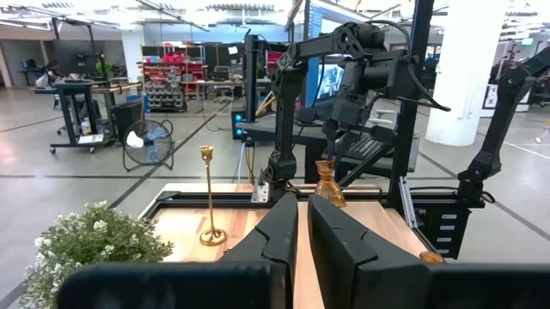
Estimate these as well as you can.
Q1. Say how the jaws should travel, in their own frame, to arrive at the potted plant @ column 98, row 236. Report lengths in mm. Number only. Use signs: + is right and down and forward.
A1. -236, +157, +195

